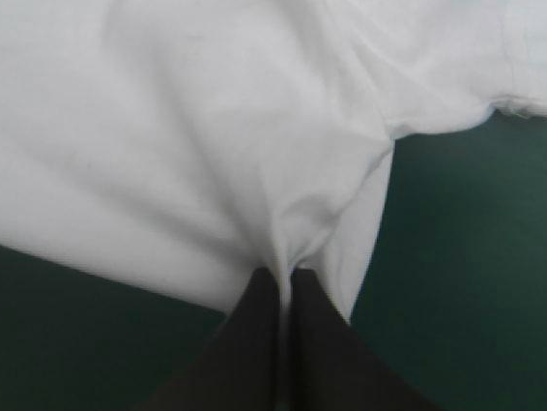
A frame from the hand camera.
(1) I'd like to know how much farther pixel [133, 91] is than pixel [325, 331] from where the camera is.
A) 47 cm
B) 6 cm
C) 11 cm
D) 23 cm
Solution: B) 6 cm
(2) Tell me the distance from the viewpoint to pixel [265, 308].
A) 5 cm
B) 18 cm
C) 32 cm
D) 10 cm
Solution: D) 10 cm
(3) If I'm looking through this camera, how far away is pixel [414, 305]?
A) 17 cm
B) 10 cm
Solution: A) 17 cm
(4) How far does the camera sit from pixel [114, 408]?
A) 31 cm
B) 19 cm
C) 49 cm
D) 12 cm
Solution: B) 19 cm
